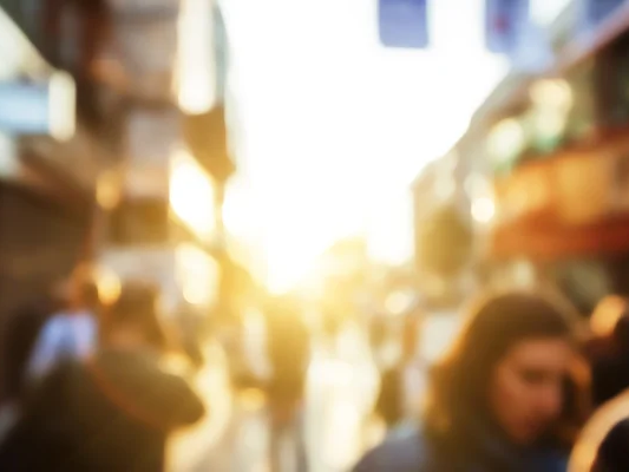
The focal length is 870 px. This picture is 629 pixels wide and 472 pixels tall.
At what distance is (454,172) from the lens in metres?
36.1

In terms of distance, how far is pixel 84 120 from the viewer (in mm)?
17810

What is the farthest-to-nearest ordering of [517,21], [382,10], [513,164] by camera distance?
1. [513,164]
2. [517,21]
3. [382,10]

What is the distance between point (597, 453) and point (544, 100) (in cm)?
1549

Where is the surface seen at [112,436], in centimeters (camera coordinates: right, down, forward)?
(-76, 76, 332)

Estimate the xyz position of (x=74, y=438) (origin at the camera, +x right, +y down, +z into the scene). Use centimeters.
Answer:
(-88, 74, 321)

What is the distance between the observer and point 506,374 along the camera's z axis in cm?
249

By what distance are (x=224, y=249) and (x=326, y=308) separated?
74.4 ft

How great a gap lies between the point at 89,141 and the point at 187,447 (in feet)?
27.7

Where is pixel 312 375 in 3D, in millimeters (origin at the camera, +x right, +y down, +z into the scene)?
(-49, 2901, 18126)

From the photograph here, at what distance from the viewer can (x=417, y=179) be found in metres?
62.0

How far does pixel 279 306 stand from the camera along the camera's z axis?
849cm

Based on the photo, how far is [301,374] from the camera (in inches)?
342

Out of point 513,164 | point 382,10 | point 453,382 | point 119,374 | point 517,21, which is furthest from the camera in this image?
point 513,164

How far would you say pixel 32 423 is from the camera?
3.10 meters

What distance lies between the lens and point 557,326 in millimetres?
2543

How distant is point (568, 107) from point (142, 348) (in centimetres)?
1244

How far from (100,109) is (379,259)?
34924 mm

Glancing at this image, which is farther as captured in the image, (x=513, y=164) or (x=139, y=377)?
(x=513, y=164)

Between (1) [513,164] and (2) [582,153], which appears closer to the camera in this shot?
(2) [582,153]

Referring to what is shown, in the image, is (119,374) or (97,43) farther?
(97,43)

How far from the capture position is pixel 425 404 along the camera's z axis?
2.60 meters

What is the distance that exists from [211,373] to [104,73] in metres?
7.02
